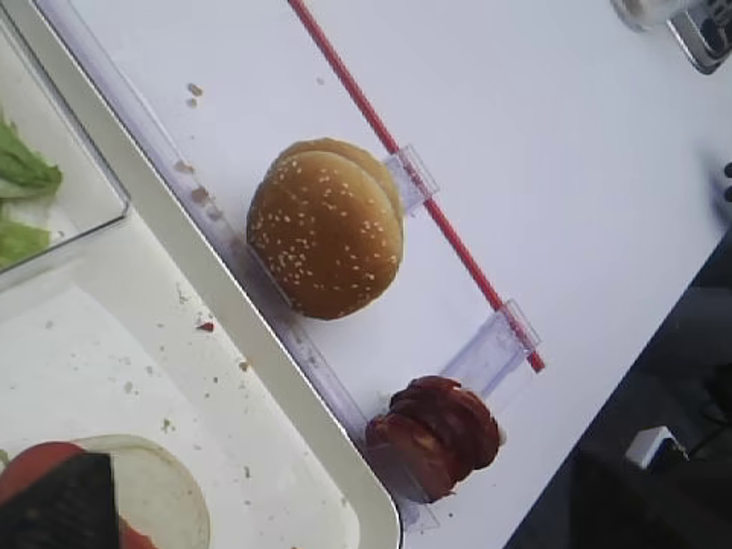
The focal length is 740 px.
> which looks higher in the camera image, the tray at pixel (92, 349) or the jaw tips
the tray at pixel (92, 349)
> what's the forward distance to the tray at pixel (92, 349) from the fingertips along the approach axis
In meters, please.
0.223 m
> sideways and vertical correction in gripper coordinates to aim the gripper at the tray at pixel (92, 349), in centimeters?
left by 11.5 cm, then down by 6.7 cm
